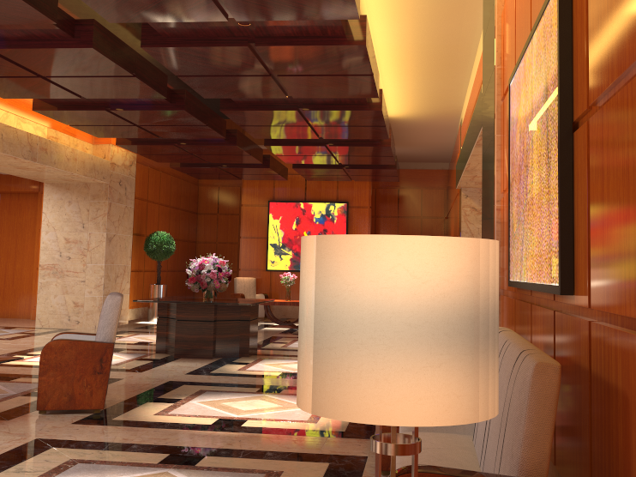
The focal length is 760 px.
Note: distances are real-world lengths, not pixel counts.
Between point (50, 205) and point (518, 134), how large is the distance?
11.7 meters

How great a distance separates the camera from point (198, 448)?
5.20 meters

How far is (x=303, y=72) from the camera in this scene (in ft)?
26.1

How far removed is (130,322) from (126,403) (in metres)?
9.71

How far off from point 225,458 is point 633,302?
10.7 ft

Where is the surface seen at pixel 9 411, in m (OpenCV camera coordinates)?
(-2.51, 1.40, 6.32)

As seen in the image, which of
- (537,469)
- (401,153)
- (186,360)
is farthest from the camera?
(401,153)

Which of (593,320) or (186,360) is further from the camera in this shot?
(186,360)

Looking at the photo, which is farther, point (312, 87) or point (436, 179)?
point (436, 179)

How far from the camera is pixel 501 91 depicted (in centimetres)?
643

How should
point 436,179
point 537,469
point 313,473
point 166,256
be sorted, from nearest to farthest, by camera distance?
point 537,469 < point 313,473 < point 166,256 < point 436,179

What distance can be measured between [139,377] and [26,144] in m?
4.90

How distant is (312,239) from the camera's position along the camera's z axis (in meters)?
1.22

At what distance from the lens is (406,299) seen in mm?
1129

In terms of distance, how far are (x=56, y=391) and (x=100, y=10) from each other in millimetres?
3104

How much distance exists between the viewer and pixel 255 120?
1069 centimetres

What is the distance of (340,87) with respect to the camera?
8559mm

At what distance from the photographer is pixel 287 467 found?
187 inches

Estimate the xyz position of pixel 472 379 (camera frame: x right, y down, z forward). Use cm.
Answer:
(23, 21, 116)

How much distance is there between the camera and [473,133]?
9.08 meters

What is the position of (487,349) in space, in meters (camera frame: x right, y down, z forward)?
(0.26, 0.17, 1.19)

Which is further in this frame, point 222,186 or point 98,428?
point 222,186

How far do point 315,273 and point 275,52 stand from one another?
6.33 m
